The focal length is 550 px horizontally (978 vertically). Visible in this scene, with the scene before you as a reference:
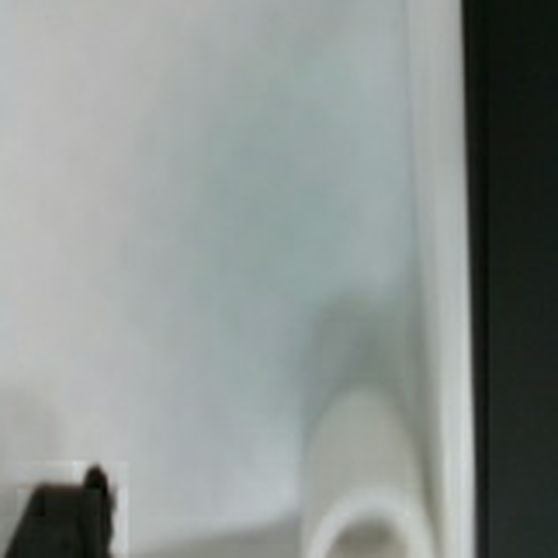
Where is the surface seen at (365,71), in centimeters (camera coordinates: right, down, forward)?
(2.2, -3.0, 13.8)

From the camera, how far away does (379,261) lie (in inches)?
5.83

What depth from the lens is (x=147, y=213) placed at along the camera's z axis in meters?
0.146

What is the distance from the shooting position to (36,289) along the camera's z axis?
0.151m

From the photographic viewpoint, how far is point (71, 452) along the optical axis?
0.161 metres

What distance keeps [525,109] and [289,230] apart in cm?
6.5

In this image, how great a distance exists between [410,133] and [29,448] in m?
0.118

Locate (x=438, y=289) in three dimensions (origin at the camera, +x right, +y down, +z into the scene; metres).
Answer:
(0.044, 0.002, 0.149)

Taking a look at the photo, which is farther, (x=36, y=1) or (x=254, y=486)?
(x=254, y=486)

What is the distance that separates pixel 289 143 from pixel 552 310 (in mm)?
79

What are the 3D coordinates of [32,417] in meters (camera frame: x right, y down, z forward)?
(-0.069, 0.022, 0.159)

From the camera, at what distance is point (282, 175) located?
0.144m

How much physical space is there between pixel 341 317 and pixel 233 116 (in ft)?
0.140

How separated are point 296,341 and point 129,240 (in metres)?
0.048

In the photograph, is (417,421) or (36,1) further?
(417,421)

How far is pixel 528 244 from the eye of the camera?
0.487 ft

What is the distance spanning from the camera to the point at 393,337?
6.00 inches

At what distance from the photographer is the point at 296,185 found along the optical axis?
0.144 meters

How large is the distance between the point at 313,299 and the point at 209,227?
30 mm

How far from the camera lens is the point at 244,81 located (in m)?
0.139
